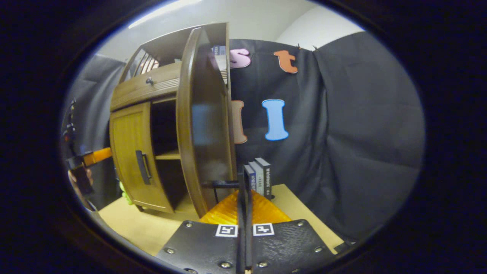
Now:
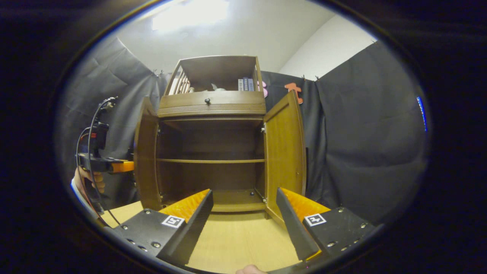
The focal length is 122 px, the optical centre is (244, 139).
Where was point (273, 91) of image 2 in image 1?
[258, 59]
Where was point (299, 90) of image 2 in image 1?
[292, 58]
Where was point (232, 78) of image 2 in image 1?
[205, 48]
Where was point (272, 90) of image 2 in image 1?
[257, 57]
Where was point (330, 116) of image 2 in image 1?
[332, 90]
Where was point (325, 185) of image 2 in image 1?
[324, 173]
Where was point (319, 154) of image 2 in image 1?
[318, 136]
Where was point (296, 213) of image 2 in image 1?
on the gripper
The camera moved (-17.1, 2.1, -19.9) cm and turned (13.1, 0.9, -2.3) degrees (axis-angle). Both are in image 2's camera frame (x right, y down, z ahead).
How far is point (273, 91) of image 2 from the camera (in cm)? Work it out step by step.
Match in image 1: (258, 59)
Lens distortion: too large to triangulate
Depth by eye ≈ 114.2 cm
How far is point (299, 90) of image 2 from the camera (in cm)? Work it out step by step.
Match in image 1: (292, 58)
Lens distortion: too large to triangulate
Depth by eye ≈ 122.0 cm
